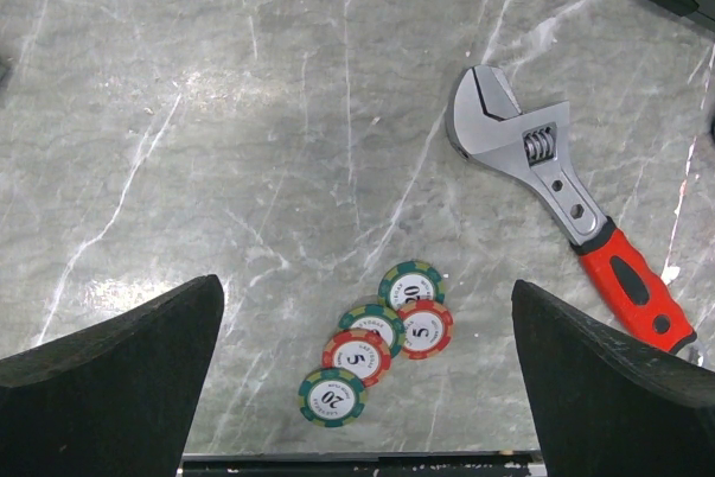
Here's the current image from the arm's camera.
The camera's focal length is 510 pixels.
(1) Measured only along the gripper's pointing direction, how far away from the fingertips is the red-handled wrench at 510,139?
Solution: 13.4cm
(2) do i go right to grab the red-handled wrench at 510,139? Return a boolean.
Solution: true
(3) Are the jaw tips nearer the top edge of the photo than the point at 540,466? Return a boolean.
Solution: true
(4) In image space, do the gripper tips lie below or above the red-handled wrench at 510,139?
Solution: below
